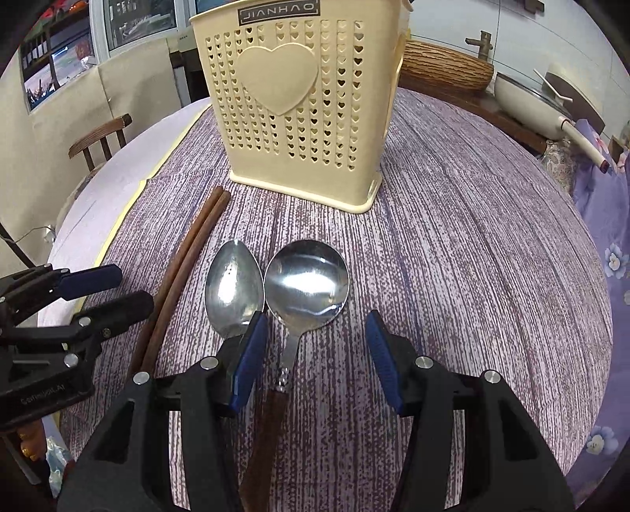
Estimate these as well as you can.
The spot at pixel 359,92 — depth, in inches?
4.2 inches

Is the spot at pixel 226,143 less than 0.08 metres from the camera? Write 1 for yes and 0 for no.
0

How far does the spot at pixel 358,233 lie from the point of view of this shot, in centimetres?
16.5 centimetres

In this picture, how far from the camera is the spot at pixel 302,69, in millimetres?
106 millimetres

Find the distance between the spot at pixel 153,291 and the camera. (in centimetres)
13.7 centimetres

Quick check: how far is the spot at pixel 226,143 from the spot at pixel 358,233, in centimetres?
13.1 centimetres

